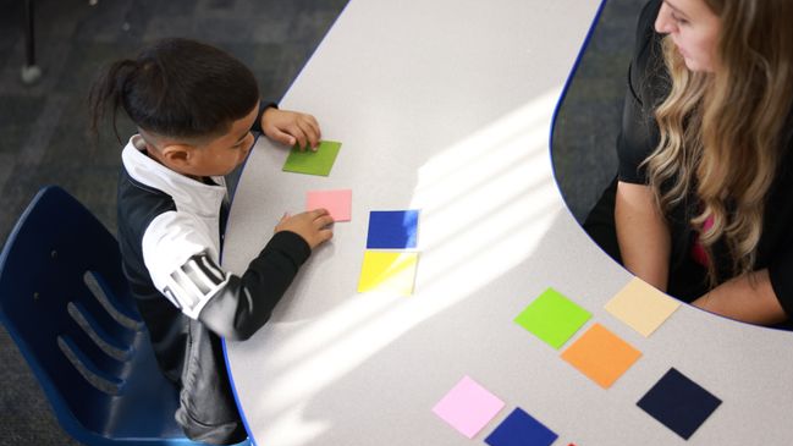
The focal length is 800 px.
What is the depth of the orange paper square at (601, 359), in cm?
121.8
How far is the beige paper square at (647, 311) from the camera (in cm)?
127.1
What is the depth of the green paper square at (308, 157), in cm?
151.8
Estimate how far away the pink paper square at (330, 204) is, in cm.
143.3
